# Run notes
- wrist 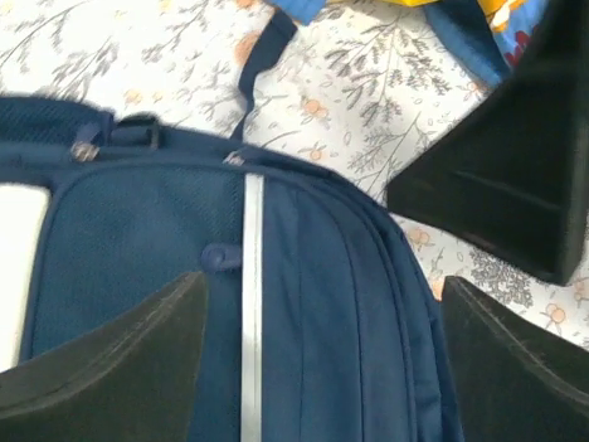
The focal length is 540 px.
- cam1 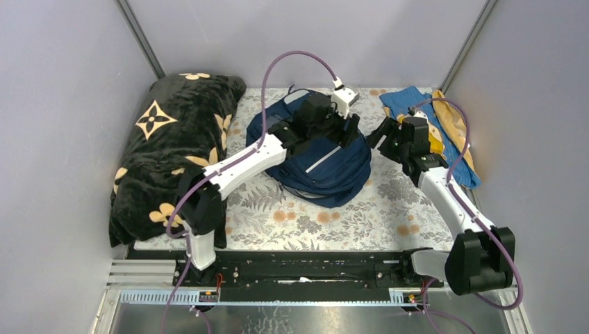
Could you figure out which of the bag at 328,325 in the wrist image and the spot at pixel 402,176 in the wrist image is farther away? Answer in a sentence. That's the bag at 328,325 in the wrist image.
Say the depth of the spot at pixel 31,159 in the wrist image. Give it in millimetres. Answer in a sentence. It's roughly 306 mm from the lens.
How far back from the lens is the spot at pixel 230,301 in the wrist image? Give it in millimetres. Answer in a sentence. It's roughly 265 mm from the lens.
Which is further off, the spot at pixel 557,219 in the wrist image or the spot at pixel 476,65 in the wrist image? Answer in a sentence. I think the spot at pixel 476,65 in the wrist image.
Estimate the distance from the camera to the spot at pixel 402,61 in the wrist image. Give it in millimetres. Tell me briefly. Around 444 mm.
